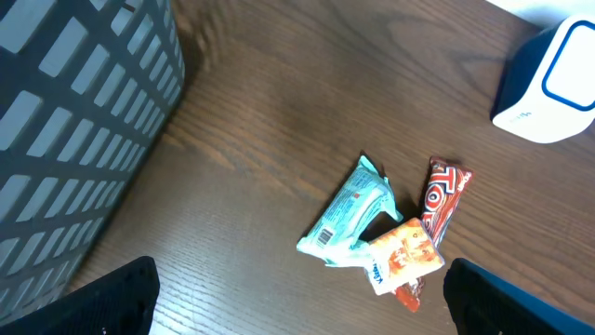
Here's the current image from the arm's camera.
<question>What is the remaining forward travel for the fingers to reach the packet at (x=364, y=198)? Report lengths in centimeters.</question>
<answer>roughly 19.8 centimeters</answer>
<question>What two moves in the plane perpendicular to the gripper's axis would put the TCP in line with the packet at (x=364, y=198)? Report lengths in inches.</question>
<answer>right by 2.7 inches, down by 3.7 inches</answer>
